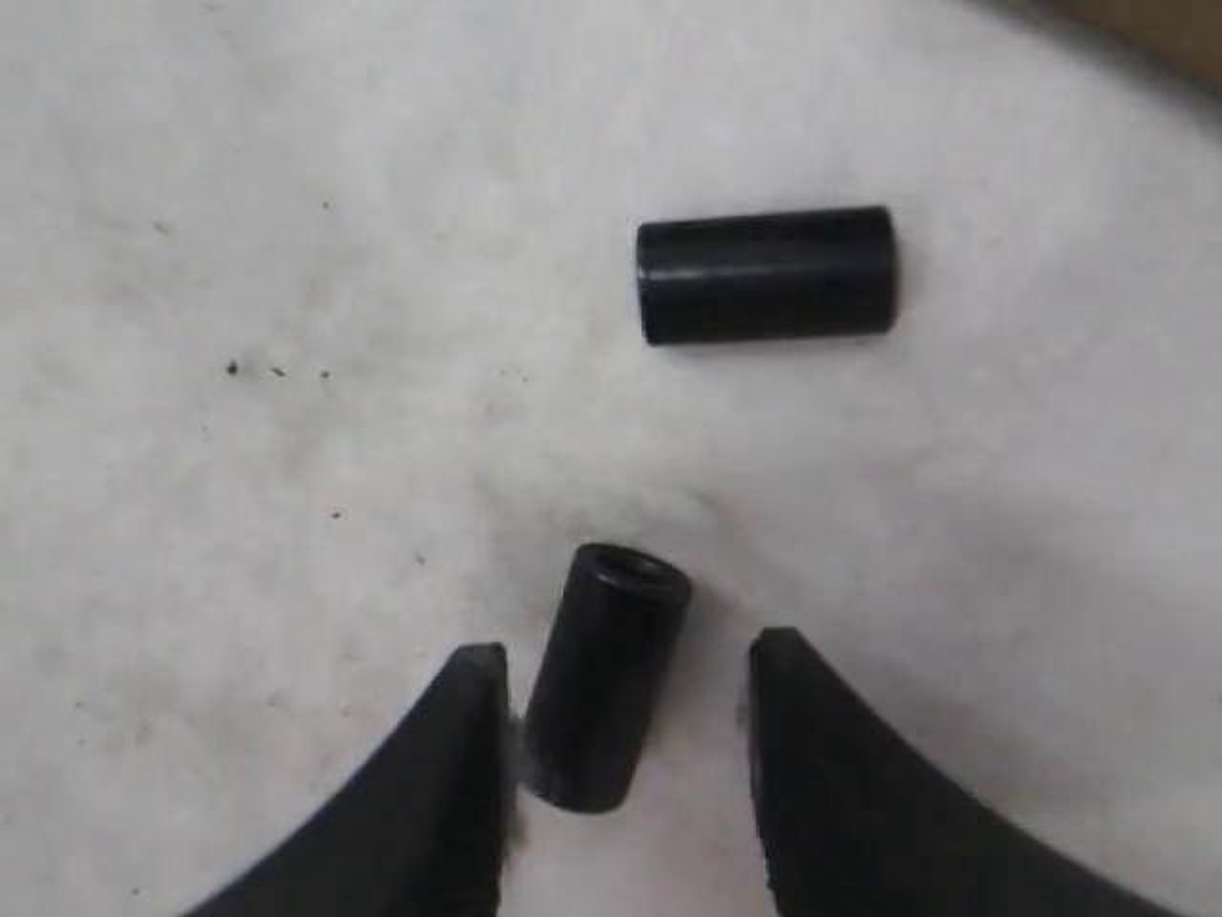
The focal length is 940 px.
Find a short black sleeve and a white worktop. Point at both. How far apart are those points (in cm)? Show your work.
Short black sleeve: pixel (594, 713), depth ≈ 12.7 cm
White worktop: pixel (231, 232), depth ≈ 13.5 cm
Offset in the image plane ≈ 8.4 cm
Depth offset = 13.5 − 12.7 = 0.8 cm
Total distance = √(offset in the image plane² + depth offset²) = √(8.4² + 0.8²) = 8.4 cm
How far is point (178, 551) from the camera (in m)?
0.142
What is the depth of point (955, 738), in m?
0.139
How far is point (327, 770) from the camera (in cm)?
14.6
